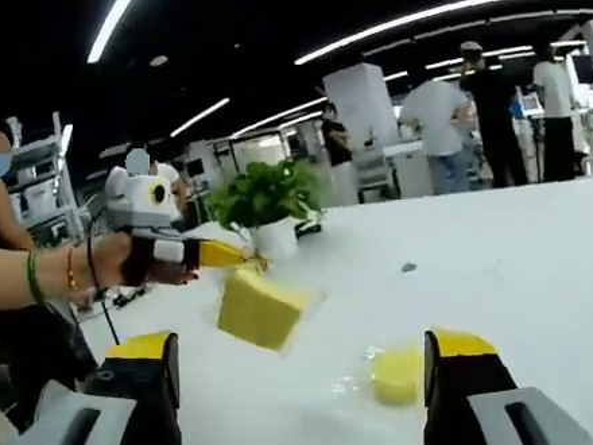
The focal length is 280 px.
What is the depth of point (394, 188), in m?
3.401
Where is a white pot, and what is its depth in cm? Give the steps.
Pixel: (274, 239)
Edges: (255, 247), (294, 234)
Apparent size = sqrt((294 - 255)**2 + (247 - 234)**2) = 41 px
Actual size ~ 13.7 cm
Distance = focal length * actual size / apparent size = 280 * 13.7 / 41 = 93.6 cm
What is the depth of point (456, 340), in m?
0.084
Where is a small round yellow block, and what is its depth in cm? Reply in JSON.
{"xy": [396, 370], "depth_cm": 30.1}
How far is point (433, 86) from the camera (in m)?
2.173
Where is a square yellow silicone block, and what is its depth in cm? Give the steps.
Pixel: (262, 310)
Edges: (224, 292), (295, 325)
Apparent size = sqrt((295 - 224)**2 + (325 - 292)**2) = 78 px
Actual size ~ 8.4 cm
Distance = focal length * actual size / apparent size = 280 * 8.4 / 78 = 30.2 cm
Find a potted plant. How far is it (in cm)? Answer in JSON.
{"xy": [262, 201], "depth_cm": 79.5}
